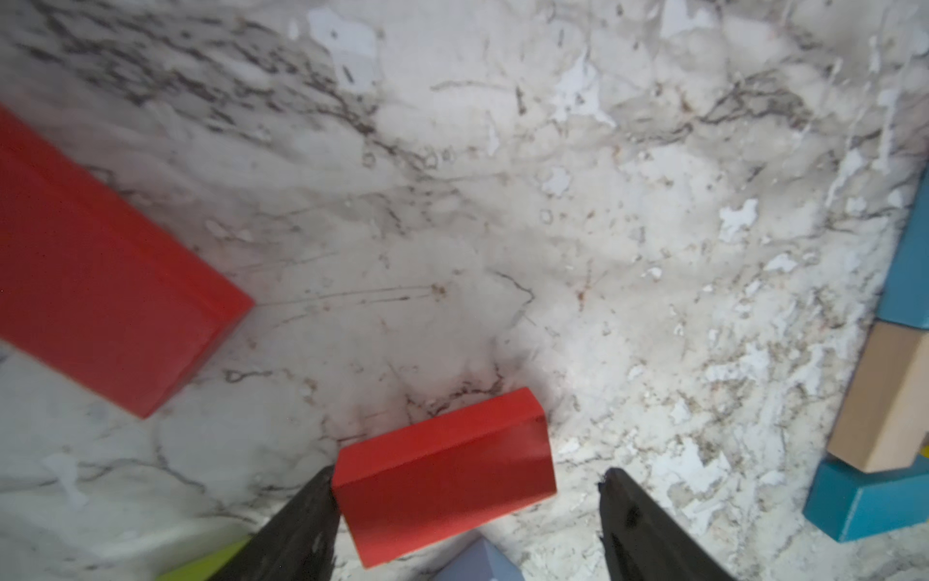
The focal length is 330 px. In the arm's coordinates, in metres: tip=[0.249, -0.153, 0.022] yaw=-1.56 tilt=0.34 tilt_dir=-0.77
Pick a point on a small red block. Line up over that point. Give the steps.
Small red block: at (442, 473)
Spot straight below the gripper: (469, 480)
Gap right in the image ≈ -0.008 m
Gap up in the image ≈ 0.006 m
Image right, in the arm's axes = (cos(yaw), sin(yaw)) = (cos(-1.56), sin(-1.56)) = (0.011, -1.000)
Image up, in the arm's axes = (-sin(yaw), cos(yaw)) = (1.000, 0.011)
Move = gap right * image right + gap up * image up = -0.008 * (0.011, -1.000) + 0.006 * (1.000, 0.011) = (0.006, 0.008) m
Goal = tip + move = (0.249, -0.153) + (0.006, 0.008) = (0.255, -0.145) m
Length of the move = sqrt(0.006^2 + 0.008^2) = 0.010 m
Lined up before the move (within 0.02 m)? 0.010 < 0.02, so yes
